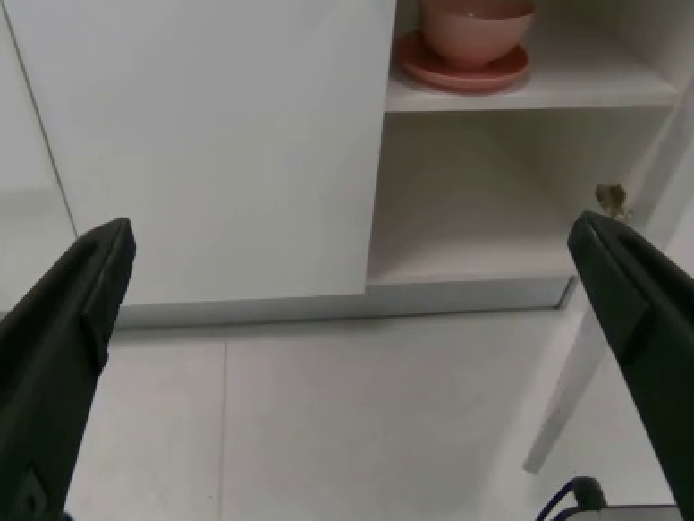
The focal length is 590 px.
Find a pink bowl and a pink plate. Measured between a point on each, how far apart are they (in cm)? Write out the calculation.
Pink bowl: at (492, 29), depth: about 69.5 cm
Pink plate: at (485, 81), depth: about 70.9 cm
Gap across the image: about 5.7 cm
Depth gap = 70.9 - 69.5 = 1.4 cm
Total distance = sqrt(gap across the image^2 + depth gap^2) = sqrt(5.7^2 + 1.4^2) = 5.9 cm
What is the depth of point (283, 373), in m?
0.886
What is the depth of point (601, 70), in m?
0.769
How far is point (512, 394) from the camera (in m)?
0.874
